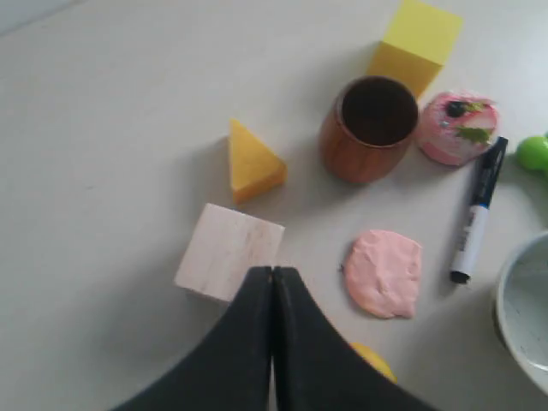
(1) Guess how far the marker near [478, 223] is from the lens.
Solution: 364 millimeters
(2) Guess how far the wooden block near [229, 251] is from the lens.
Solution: 297 millimeters
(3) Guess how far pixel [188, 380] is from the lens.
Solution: 65 millimeters
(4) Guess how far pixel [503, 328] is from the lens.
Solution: 289 millimeters
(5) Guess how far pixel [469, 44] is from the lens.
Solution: 451 millimeters
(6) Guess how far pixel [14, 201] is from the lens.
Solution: 366 millimeters
